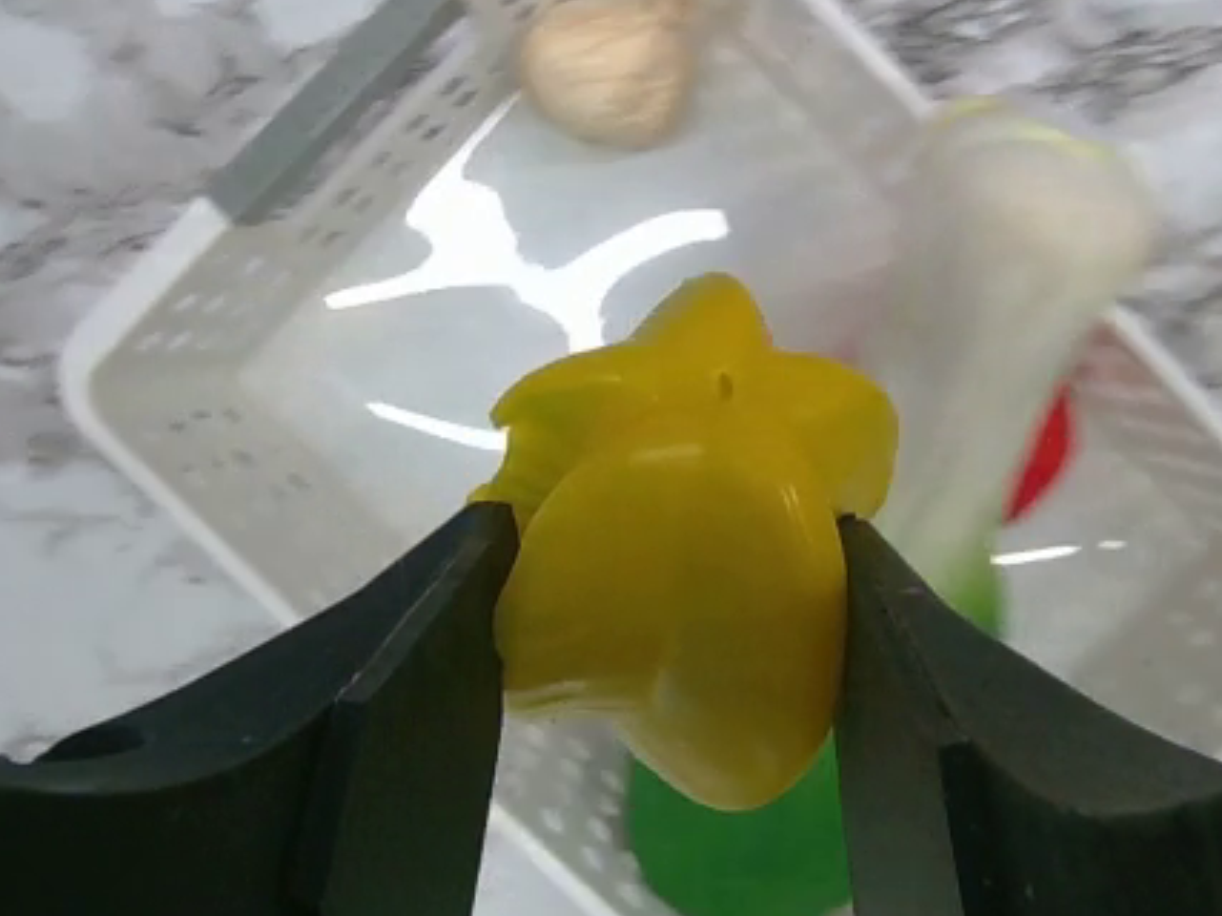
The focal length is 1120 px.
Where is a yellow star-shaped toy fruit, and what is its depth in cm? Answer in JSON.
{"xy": [688, 462], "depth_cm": 11.1}
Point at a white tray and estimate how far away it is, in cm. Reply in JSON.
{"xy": [293, 370], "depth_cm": 35.8}
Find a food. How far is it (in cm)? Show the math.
Pixel: (605, 61)
Opposite edges: (519, 65), (693, 65)
Apparent size = 693 - 519 = 174 px
Physical size ≈ 5.0 cm
Distance = focal length × physical size / apparent size = 1120 × 5.0 / 174 = 32.2 cm
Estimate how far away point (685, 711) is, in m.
0.12
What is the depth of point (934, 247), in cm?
23.6
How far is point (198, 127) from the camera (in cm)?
35.2
